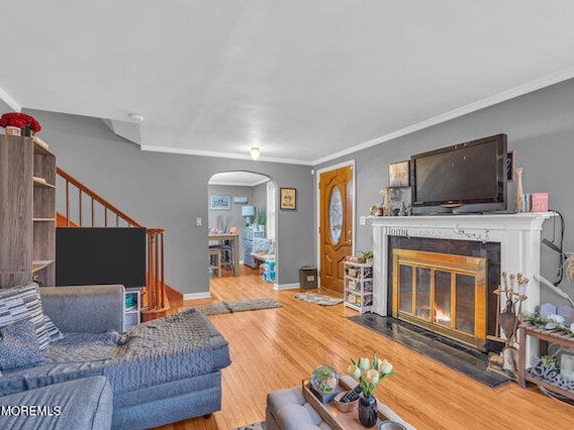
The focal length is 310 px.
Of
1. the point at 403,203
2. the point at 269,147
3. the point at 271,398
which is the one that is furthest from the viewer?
the point at 269,147

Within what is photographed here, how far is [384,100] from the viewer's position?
2890 millimetres

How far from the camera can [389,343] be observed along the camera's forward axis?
10.1 ft

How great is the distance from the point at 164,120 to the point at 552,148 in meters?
3.63

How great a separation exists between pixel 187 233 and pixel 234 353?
8.22 ft

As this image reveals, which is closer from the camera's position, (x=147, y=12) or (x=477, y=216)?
(x=147, y=12)

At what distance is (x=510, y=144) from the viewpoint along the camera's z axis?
9.08ft

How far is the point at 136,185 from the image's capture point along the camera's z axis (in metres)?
4.62

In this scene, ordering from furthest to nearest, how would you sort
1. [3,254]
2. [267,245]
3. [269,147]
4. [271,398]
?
[267,245]
[269,147]
[3,254]
[271,398]

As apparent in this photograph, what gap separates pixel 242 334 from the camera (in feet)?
11.1

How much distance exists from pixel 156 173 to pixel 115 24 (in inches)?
127

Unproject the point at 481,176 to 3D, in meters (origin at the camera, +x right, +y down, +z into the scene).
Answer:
(1.73, -0.35, 2.80)

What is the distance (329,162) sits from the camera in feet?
17.7

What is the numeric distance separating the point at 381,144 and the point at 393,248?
143 cm

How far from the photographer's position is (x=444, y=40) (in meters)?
1.92

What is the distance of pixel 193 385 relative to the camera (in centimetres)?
183

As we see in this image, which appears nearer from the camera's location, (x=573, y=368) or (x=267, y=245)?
(x=573, y=368)

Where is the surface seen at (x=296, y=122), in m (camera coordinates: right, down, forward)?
(0.11, -1.04, 3.48)

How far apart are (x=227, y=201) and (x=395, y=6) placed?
26.0 feet

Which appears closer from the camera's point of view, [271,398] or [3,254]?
[271,398]

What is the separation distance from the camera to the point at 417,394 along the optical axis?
221 cm

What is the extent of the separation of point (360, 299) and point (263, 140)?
253 cm

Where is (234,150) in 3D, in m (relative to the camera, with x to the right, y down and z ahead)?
(-0.83, -1.02, 4.88)
